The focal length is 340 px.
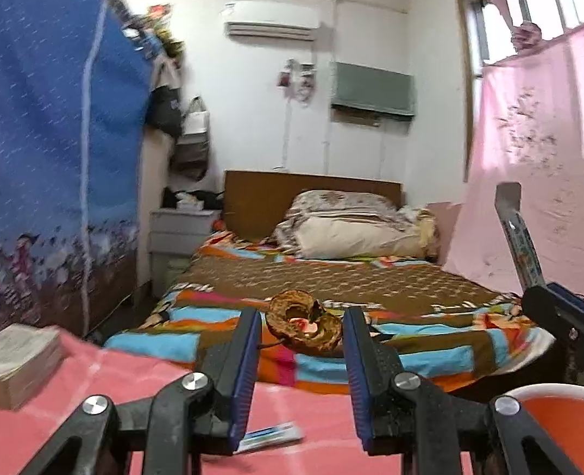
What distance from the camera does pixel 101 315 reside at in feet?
4.089

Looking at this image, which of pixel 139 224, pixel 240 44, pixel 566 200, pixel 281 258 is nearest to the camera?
pixel 566 200

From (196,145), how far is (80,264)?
5.330 feet

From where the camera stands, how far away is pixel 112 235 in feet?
4.421

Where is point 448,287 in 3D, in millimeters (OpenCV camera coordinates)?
(688, 222, 1349)

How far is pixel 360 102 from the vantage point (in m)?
2.533

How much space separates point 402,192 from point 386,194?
0.560 feet

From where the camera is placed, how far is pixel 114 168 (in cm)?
132.7

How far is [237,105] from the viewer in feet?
8.340

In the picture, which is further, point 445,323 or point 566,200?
point 566,200

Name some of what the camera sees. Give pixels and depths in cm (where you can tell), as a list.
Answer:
- blue fabric wardrobe [6,133]
- bed [331,291]: 130.2 cm

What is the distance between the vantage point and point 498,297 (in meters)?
1.110

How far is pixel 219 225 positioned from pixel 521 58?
2124 mm

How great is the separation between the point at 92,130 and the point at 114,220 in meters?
0.444

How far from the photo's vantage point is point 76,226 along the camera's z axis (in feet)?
3.333

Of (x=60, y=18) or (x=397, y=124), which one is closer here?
(x=60, y=18)

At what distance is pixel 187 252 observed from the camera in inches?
82.69

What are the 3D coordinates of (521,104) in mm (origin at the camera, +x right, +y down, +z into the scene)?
(1151, -668, 1291)
